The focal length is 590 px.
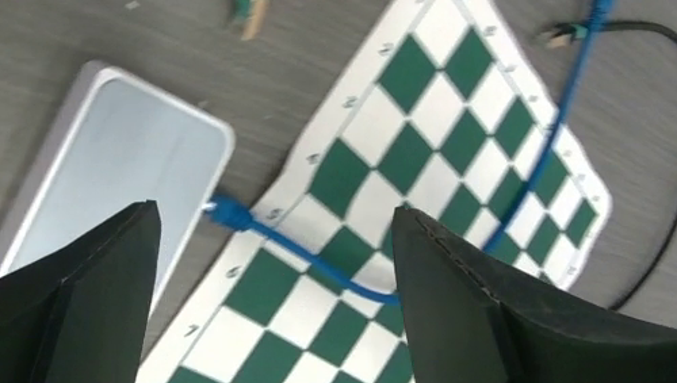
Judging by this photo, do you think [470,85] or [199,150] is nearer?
[199,150]

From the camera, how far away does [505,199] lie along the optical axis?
44.5cm

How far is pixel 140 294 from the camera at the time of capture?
128mm

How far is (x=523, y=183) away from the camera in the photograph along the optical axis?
1.482 feet

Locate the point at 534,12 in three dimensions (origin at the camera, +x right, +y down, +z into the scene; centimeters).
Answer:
(13.2, -12.2, 40.2)

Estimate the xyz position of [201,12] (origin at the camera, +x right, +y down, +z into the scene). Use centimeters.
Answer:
(-6.2, -8.0, 25.3)

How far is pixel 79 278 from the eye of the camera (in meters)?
0.091

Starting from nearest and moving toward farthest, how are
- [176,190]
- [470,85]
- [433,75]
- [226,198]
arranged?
[176,190] → [226,198] → [433,75] → [470,85]

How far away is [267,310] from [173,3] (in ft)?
0.572

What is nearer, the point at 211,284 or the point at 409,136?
the point at 211,284

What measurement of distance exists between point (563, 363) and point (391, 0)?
0.938 feet

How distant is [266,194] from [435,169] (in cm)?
12.9

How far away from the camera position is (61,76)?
0.224 metres

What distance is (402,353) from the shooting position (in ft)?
1.383

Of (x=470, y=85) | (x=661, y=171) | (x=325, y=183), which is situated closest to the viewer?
(x=325, y=183)

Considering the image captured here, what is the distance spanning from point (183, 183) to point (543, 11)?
0.944ft

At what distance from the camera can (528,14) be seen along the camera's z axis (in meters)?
0.398

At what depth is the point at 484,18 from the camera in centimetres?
37.0

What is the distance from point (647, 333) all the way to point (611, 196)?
1.701 feet

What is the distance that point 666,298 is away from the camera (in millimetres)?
702

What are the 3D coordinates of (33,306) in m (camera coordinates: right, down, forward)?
(-0.043, 0.016, 0.079)

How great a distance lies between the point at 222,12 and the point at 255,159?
0.075 metres
